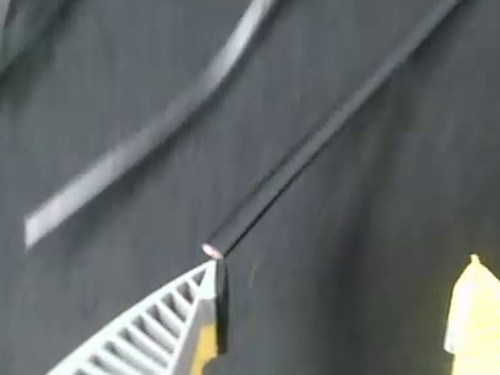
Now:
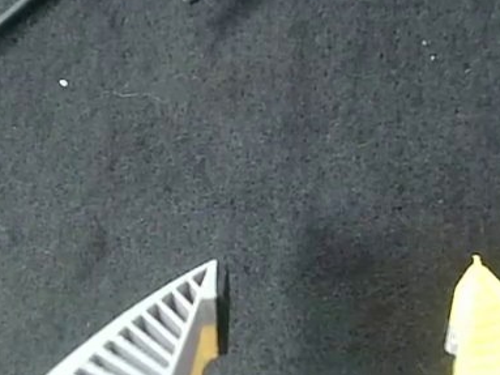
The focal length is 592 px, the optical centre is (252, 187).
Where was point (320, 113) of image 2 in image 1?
hidden
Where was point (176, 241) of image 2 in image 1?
out of view
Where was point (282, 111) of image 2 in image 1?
hidden
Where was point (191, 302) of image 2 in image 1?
on the gripper
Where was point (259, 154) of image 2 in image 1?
hidden
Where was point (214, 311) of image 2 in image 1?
on the gripper
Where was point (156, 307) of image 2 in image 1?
on the gripper
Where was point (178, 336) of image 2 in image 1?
on the gripper
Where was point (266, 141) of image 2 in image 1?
hidden
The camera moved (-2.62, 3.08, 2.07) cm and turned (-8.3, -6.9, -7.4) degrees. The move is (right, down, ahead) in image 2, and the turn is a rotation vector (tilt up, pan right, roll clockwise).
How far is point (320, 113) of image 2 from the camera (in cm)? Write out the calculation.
In image 1: hidden, so can't triangulate
Depth ≈ 14.4 cm
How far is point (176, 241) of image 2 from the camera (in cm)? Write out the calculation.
In image 1: out of view, so can't triangulate
Depth ≈ 15.3 cm
